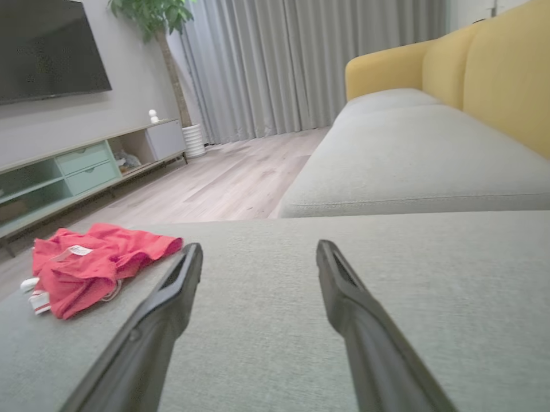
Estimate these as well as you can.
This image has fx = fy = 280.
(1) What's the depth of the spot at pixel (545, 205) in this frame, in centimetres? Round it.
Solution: 49 centimetres.
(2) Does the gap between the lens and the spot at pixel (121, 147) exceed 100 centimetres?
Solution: Yes.
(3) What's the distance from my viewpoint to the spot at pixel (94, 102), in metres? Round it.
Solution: 2.48 metres.
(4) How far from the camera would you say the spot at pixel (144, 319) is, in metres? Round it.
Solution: 0.07 metres.
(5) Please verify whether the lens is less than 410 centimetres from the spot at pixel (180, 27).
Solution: Yes.
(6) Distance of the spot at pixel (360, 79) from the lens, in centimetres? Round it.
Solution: 255 centimetres.
